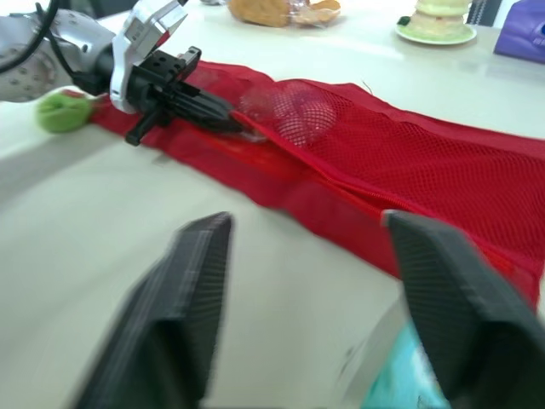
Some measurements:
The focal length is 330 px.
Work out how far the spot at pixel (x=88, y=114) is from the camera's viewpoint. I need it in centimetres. 35.6 centimetres from the camera.
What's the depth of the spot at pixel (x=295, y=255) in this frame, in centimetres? I'd say 21.7 centimetres.
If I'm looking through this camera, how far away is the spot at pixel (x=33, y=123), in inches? Depth: 14.4 inches.
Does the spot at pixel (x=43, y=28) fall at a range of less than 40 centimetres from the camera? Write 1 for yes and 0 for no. 1
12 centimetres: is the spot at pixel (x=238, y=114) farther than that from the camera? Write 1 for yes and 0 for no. 1
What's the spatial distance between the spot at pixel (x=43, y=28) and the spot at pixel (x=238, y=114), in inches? My estimate is 6.7 inches.
